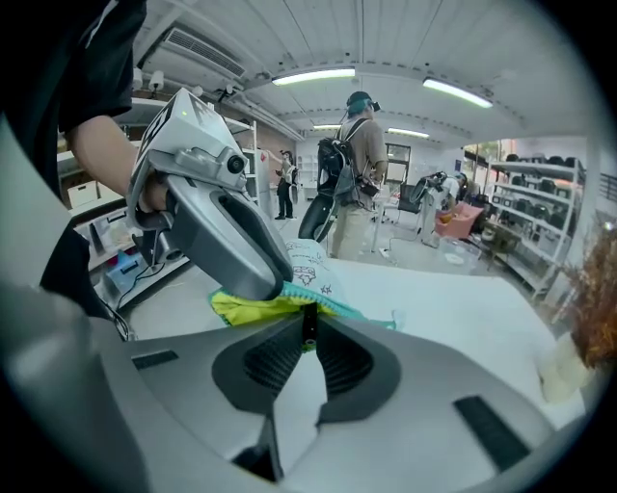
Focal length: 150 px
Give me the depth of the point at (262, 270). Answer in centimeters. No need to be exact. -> 8 centimeters
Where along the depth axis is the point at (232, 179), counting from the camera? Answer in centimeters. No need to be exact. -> 13 centimeters
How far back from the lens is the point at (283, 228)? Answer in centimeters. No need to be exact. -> 290 centimeters
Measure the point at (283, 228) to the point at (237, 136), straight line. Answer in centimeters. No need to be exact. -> 211 centimeters
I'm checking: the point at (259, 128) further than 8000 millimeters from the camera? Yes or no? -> no
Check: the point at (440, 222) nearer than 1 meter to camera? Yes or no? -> no
